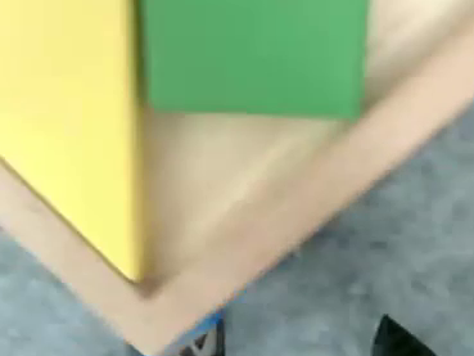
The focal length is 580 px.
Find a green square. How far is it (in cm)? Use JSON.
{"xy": [252, 34], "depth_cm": 9.6}
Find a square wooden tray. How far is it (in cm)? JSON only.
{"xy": [240, 185], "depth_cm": 11.3}
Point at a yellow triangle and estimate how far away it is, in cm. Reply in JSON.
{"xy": [21, 37], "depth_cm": 9.8}
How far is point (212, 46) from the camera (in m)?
0.097
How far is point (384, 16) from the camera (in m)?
0.101
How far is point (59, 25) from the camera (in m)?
0.097
